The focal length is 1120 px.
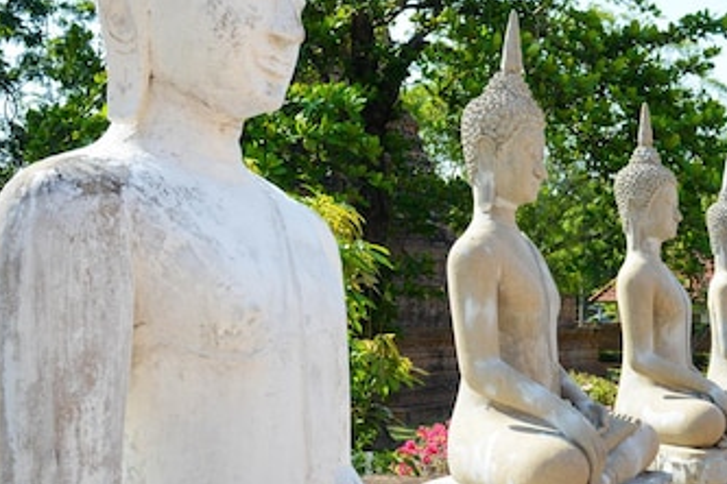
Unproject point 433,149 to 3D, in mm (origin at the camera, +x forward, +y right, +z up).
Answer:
(21361, 1338, 1771)

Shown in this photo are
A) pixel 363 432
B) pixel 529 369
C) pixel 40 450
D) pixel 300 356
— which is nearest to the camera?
pixel 40 450

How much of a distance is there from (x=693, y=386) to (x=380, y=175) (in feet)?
18.5

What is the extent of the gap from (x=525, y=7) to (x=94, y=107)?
4187mm

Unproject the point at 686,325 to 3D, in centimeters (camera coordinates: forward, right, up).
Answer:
(493, 145, -38)

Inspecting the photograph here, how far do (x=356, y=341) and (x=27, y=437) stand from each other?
7.40 m

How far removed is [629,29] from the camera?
11.2 meters

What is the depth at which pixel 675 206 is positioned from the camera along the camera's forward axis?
200 inches

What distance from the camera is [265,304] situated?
70.4 inches

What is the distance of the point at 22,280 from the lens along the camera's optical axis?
1.59 m

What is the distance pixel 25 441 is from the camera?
1.55 metres

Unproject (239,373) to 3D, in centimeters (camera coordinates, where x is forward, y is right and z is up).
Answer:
(176, -19, -20)

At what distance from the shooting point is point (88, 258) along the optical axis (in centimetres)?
163

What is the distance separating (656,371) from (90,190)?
3.59m

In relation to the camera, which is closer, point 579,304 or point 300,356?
point 300,356

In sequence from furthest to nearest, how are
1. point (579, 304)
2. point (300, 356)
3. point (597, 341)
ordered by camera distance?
point (579, 304)
point (597, 341)
point (300, 356)

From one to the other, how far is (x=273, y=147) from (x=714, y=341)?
4594mm

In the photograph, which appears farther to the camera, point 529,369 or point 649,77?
point 649,77

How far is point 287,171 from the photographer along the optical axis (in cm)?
964

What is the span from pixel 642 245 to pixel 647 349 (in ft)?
1.55

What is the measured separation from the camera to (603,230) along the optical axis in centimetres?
1830

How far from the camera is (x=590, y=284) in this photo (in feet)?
85.4
